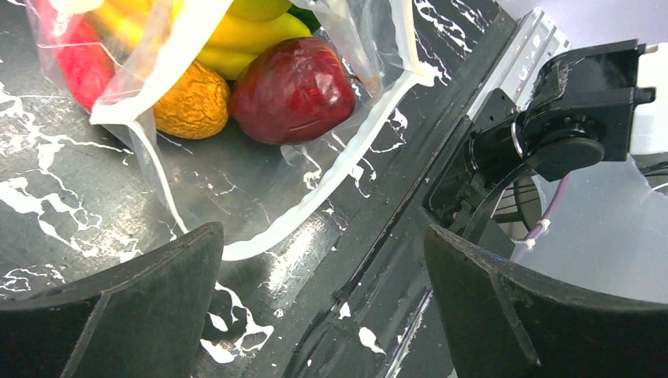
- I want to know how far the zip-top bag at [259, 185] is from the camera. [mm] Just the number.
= 267
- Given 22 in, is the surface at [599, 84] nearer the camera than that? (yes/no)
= yes
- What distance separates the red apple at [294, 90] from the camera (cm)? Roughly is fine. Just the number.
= 21
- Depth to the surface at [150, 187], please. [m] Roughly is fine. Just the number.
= 0.23
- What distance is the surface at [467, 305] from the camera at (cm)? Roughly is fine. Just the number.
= 11
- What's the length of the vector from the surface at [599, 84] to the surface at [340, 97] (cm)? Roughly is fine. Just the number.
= 19
